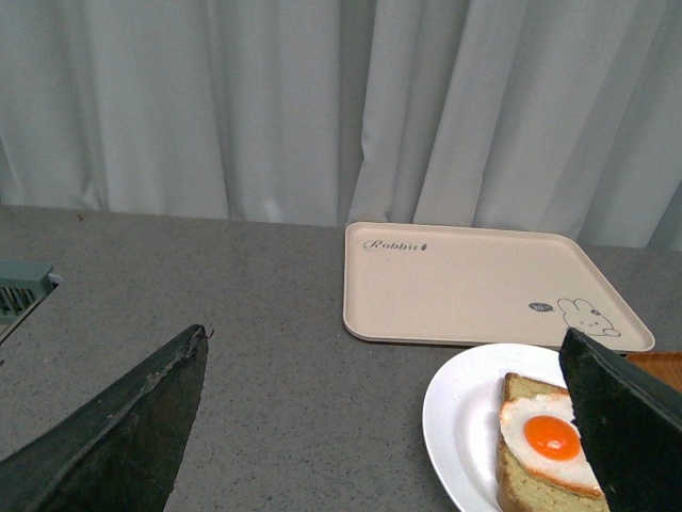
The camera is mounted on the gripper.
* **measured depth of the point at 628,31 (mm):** 545
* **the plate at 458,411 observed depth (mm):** 397
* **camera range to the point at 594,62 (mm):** 560
